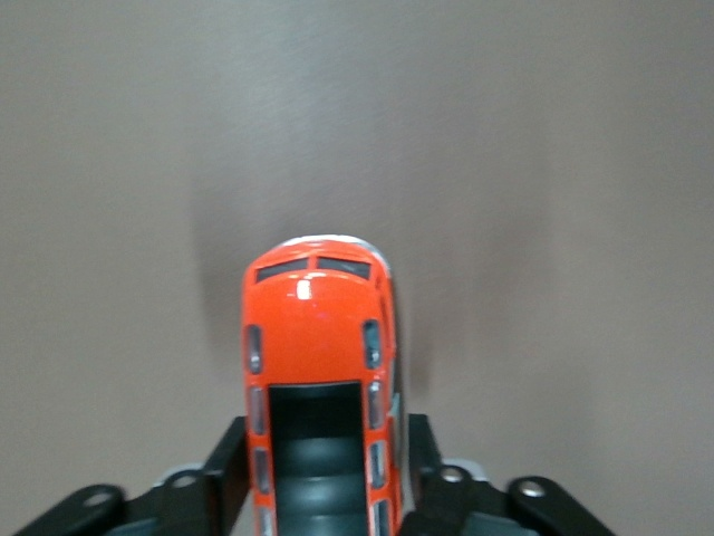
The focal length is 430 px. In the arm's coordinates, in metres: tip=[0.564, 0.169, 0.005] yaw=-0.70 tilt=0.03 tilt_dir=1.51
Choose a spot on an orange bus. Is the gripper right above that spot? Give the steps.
Orange bus: at (318, 302)
Spot straight below the gripper: (333, 436)
Offset right in the image ~ 0.000 m
Offset up in the image ~ 0.056 m
Image right, in the arm's axes = (cos(yaw), sin(yaw)) = (cos(-0.70), sin(-0.70)) = (0.765, -0.644)
Image up, in the arm's axes = (-sin(yaw), cos(yaw)) = (0.644, 0.765)
Move = offset right * image right + offset up * image up = 0.000 * (0.765, -0.644) + 0.056 * (0.644, 0.765) = (0.036, 0.043) m
Target = tip + move = (0.564, 0.169) + (0.036, 0.043) = (0.600, 0.212) m
Distance to move = sqrt(0.036**2 + 0.043**2) = 0.056 m
Lined up (within 0.02 m)? 0.056 >= 0.02, so no
